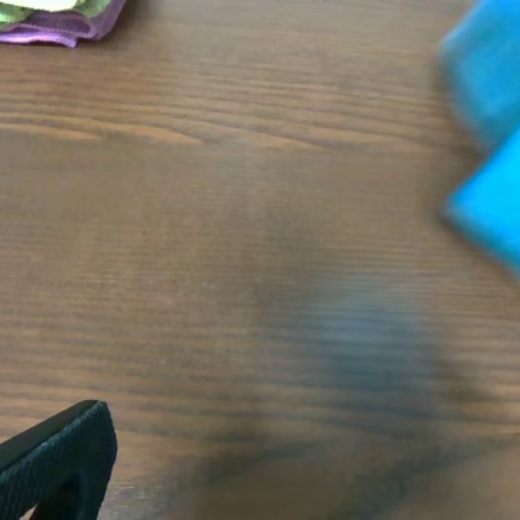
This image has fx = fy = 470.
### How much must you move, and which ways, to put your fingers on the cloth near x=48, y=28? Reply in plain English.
To get to the cloth near x=48, y=28: 0.193 m to the left, 0.075 m up and 0.289 m forward.

